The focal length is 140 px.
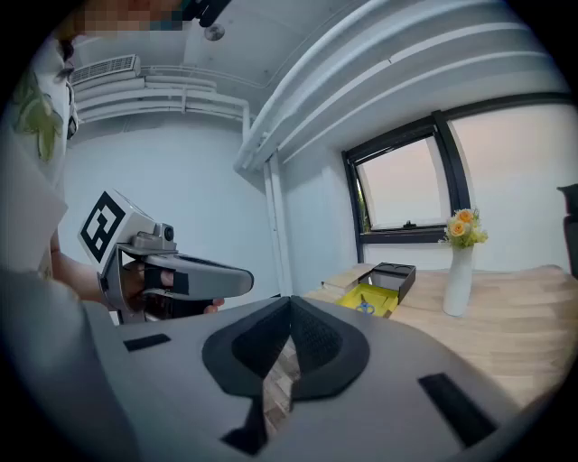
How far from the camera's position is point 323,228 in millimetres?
1309

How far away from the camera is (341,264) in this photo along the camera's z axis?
3.838 ft

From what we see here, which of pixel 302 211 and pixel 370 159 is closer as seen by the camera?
pixel 370 159

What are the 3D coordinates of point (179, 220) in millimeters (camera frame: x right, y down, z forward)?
(-1280, -101, 1311)

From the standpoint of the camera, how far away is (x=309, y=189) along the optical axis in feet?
4.61

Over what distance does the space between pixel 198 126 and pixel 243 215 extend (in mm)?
1454

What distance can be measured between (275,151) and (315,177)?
2.143 ft

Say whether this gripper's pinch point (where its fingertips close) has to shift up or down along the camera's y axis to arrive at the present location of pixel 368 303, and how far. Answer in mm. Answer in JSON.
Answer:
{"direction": "down", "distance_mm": 258}

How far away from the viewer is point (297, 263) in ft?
5.75

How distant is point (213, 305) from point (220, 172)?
6.195 feet

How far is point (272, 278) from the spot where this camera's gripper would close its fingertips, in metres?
1.91

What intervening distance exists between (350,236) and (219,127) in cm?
227.8

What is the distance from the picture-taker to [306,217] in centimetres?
149.9

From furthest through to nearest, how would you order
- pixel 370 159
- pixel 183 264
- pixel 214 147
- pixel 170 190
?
pixel 214 147 → pixel 170 190 → pixel 370 159 → pixel 183 264

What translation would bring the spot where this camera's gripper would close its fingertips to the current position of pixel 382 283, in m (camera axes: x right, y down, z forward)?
(0.413, 0.189, 0.408)

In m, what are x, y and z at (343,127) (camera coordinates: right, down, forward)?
(0.458, -0.883, 0.977)

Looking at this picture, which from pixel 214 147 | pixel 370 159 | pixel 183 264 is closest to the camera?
pixel 183 264

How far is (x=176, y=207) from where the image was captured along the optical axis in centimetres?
129.9

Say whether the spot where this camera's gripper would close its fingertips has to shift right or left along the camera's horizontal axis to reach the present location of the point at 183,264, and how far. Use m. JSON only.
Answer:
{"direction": "left", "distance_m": 0.089}

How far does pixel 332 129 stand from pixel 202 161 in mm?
1578

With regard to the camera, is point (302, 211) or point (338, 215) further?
point (302, 211)

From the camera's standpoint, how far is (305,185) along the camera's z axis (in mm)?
1441

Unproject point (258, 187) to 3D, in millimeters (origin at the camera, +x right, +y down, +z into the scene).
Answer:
(-461, -609, 1889)

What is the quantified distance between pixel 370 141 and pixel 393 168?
1.085ft

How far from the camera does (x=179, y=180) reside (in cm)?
131.6

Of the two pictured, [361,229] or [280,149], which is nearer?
[361,229]

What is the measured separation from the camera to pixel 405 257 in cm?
97.4
